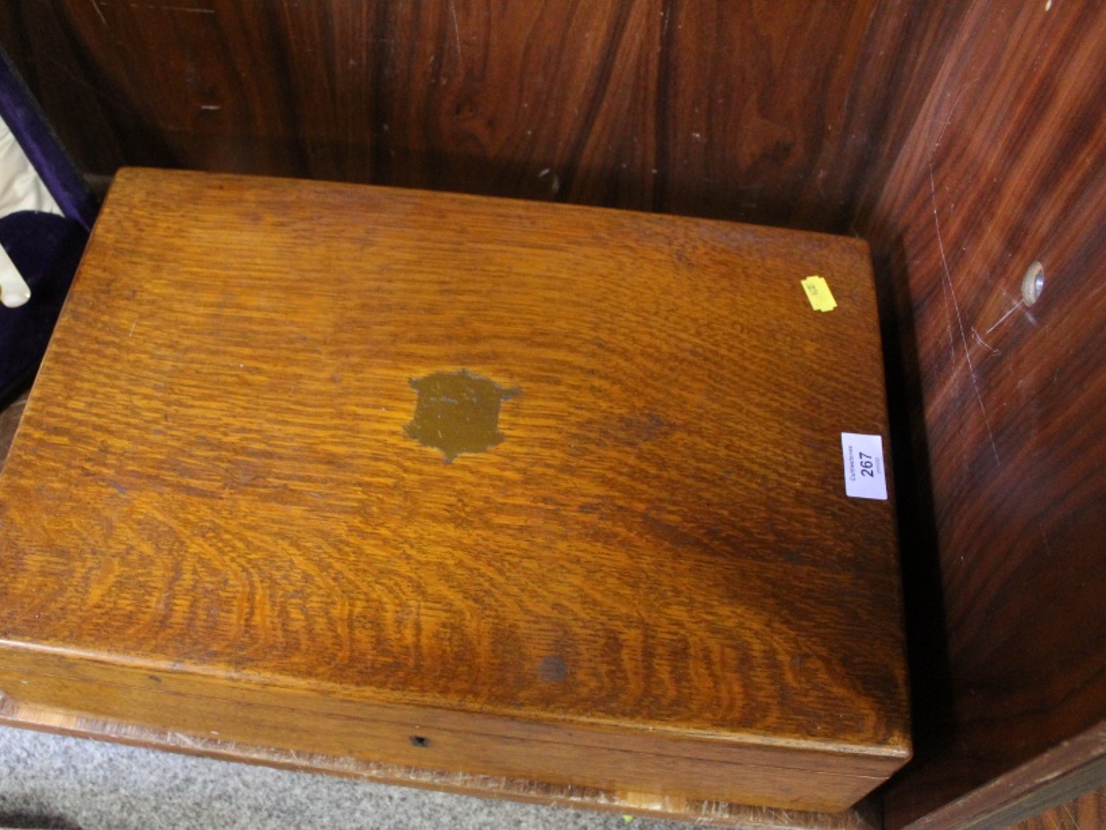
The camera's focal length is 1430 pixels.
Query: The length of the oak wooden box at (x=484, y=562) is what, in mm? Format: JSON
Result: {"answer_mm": 450}
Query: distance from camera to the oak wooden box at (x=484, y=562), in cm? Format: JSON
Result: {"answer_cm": 71.0}
